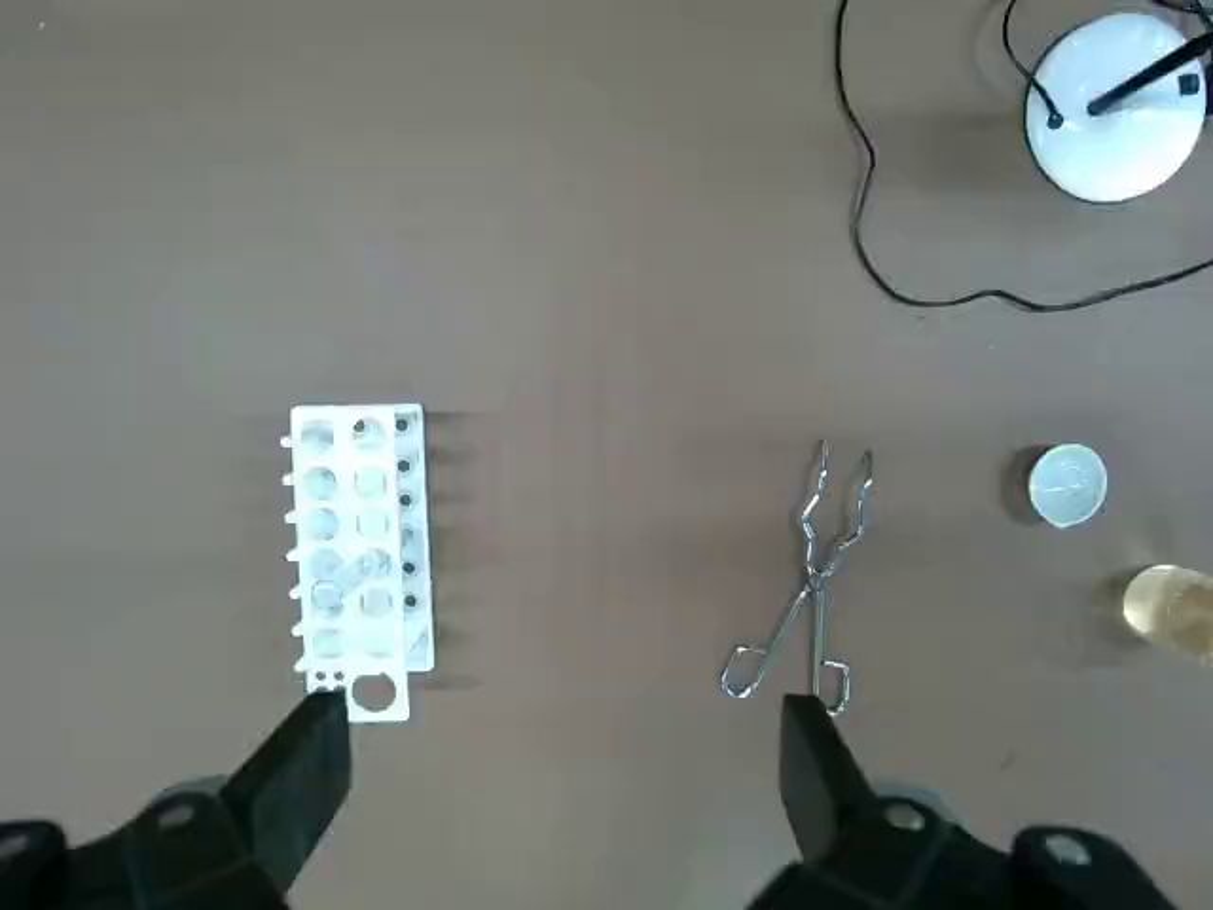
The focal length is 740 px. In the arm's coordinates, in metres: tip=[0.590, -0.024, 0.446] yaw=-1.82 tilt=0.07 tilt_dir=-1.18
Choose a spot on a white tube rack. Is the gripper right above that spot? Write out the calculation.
White tube rack: at (362, 535)
Going straight down, the gripper lands at: (580, 479)
Gap right in the picture ≈ -0.149 m
Gap up in the picture ≈ -0.029 m
Picture right, in the arm's axes = (cos(yaw), sin(yaw)) = (cos(-1.82), sin(-1.82)) = (-0.247, -0.969)
Picture up, in the arm's axes = (-sin(yaw), cos(yaw)) = (0.969, -0.247)
Move = gap right × picture right + gap up × picture up = -0.149 × (-0.247, -0.969) + (-0.029) × (0.969, -0.247) = (0.009, 0.152) m
Target = tip + move = (0.590, -0.024) + (0.009, 0.152) = (0.599, 0.128) m
Distance to move = √(0.009² + 0.152²) = 0.152 m
Lined up (within 0.02 m)? 0.152 ≥ 0.02, so no
